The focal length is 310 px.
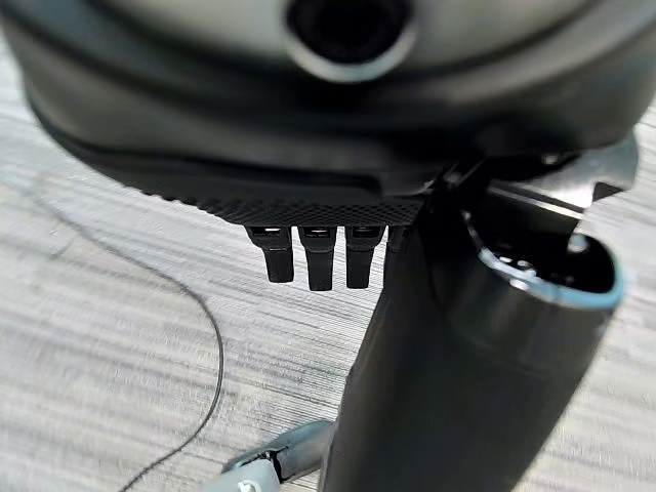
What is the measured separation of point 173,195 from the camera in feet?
0.226

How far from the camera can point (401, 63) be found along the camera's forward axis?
4.5 cm

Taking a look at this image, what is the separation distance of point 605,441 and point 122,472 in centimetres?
90.3

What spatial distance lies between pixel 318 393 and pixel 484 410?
22.98 inches

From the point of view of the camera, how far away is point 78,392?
0.568m

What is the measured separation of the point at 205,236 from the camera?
66.0 centimetres

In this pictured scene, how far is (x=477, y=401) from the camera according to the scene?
65 millimetres

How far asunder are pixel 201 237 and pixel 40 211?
34.9cm

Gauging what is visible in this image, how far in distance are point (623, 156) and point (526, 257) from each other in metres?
0.027

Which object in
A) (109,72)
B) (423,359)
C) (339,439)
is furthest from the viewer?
(339,439)

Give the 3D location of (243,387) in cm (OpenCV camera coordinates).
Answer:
(-18.8, 24.6, 58.8)

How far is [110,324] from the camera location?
1.978 feet

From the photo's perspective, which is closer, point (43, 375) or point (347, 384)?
point (347, 384)

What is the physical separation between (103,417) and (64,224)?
1.312 ft

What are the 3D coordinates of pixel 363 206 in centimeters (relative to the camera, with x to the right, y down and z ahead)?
(0.5, -1.3, 8.1)

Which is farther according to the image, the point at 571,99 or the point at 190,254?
the point at 190,254

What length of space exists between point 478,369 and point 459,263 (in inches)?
0.84

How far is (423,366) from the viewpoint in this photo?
69 millimetres

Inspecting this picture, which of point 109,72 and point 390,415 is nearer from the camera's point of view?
point 109,72

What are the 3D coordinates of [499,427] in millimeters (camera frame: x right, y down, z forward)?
(33, 36, 66)

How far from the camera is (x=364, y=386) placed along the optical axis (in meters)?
0.088

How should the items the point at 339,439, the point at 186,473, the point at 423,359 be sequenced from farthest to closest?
the point at 186,473, the point at 339,439, the point at 423,359

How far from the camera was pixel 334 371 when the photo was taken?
609 mm
